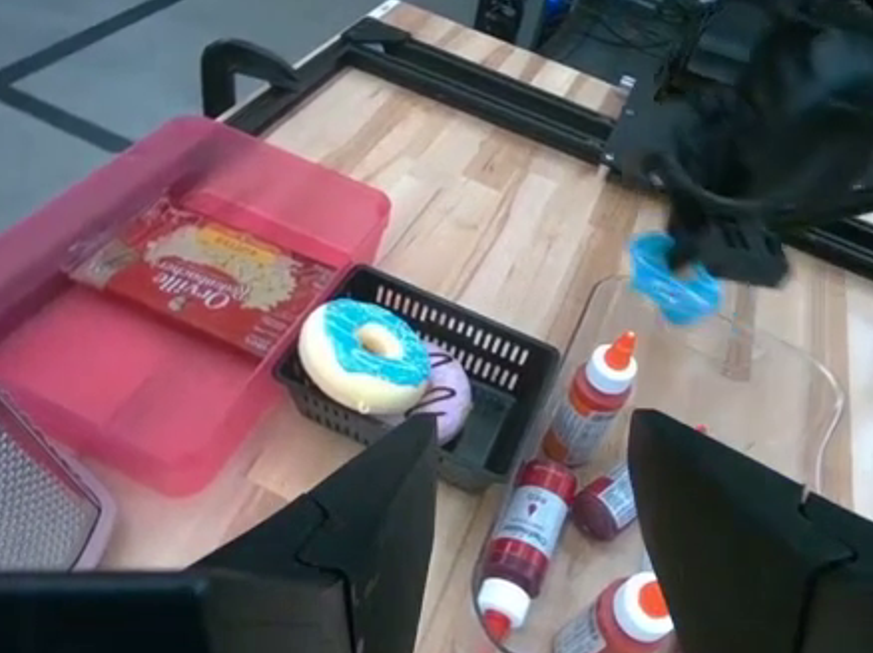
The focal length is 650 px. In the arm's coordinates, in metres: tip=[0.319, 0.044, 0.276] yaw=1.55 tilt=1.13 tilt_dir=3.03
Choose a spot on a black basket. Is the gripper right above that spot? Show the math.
Black basket: pixel (483, 361)
Where the gripper would land: below the image
Error right in the image ~ 0.039 m
Error up in the image ~ 0.238 m
Image right, in the arm's axes = (cos(yaw), sin(yaw)) = (cos(1.55), sin(1.55)) = (0.021, 1.000)
Image up, in the arm's axes = (-sin(yaw), cos(yaw)) = (-1.000, 0.021)
Move = error right * image right + error up * image up = 0.039 * (0.021, 1.000) + 0.238 * (-1.000, 0.021) = (-0.237, 0.044) m
New position = tip + move = (0.319, 0.044) + (-0.237, 0.044) = (0.082, 0.088) m
Distance to move = sqrt((-0.237)**2 + 0.044**2) = 0.241 m
Lined up (within 0.02 m)? 0.241 >= 0.02, so no
